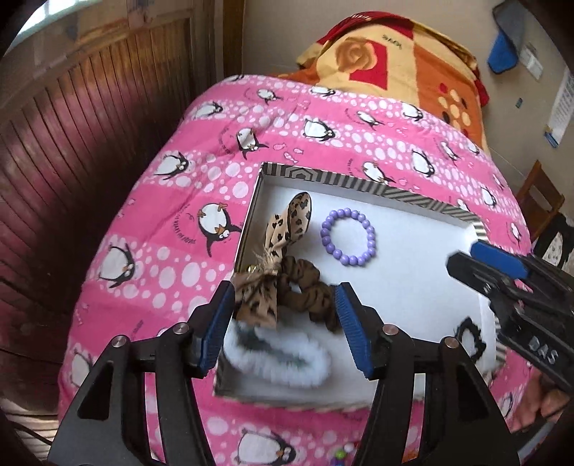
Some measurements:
(1) Which sits closer to the camera, pixel (156, 248) or pixel (138, 177), in this frame?
A: pixel (138, 177)
B: pixel (156, 248)
Solution: B
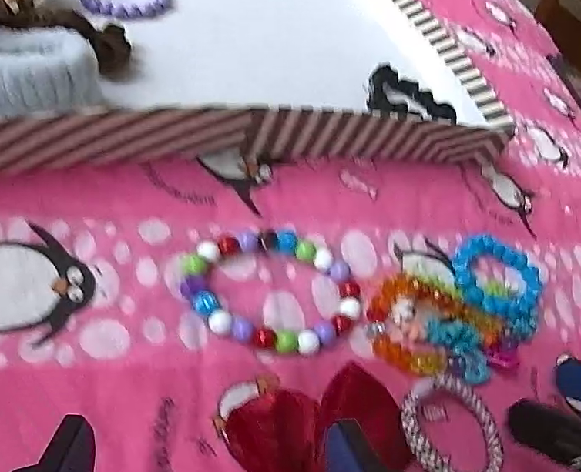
(2) Which sits closer to the camera, pixel (381, 171) or pixel (265, 232), in this frame?
A: pixel (265, 232)
B: pixel (381, 171)
Solution: A
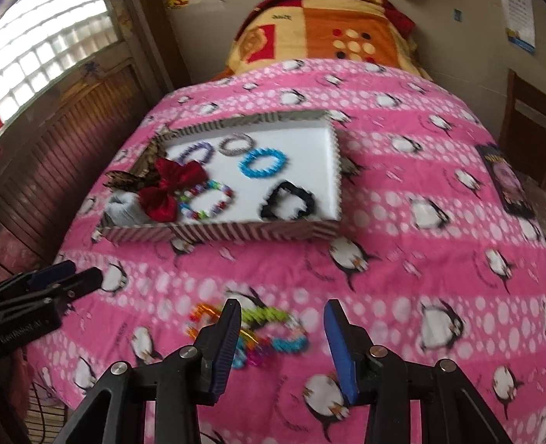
(3) Which sits closer to the camera, pixel (418, 92) or pixel (393, 173), in this frame?
A: pixel (393, 173)
B: pixel (418, 92)
Solution: A
